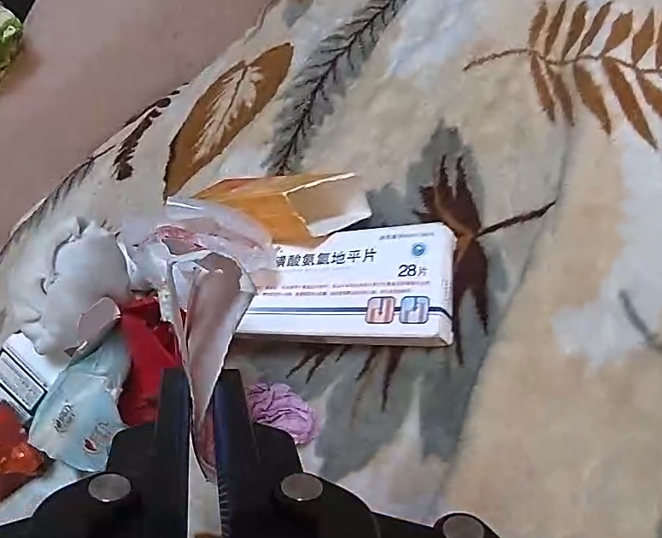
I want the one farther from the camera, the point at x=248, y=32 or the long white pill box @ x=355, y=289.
point at x=248, y=32

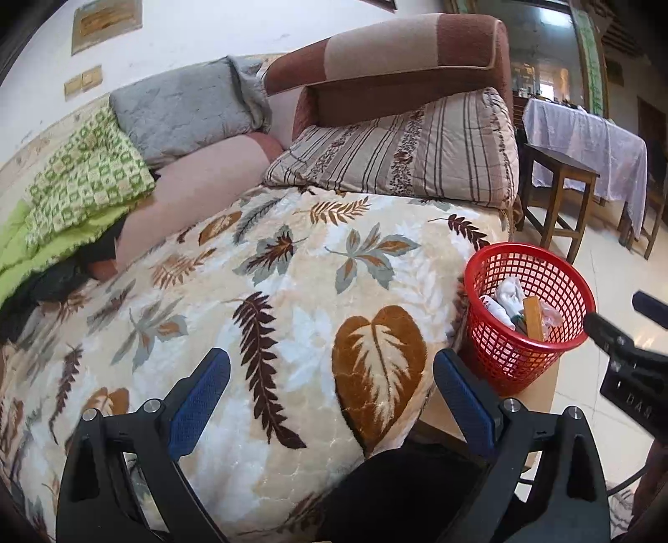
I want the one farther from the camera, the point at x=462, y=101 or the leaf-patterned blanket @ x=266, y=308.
point at x=462, y=101

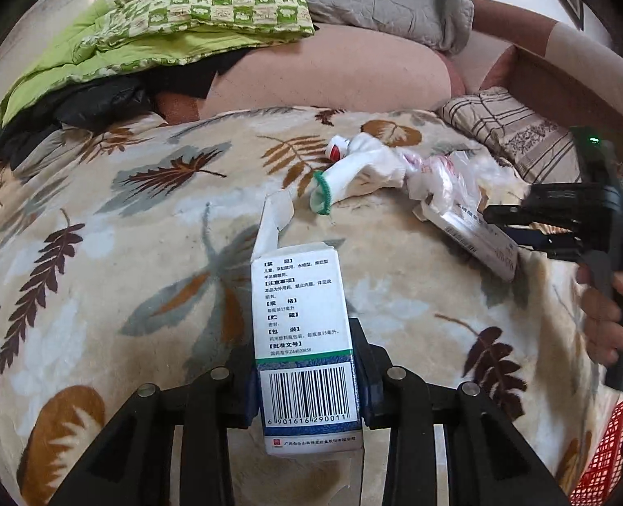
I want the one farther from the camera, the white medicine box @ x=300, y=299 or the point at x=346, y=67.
point at x=346, y=67

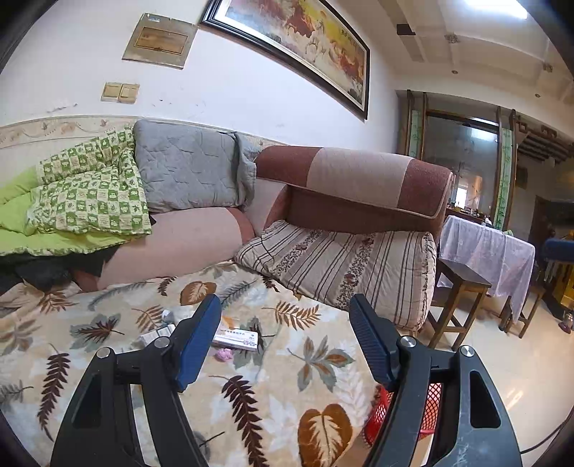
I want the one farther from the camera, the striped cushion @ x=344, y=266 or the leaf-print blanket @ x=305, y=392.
striped cushion

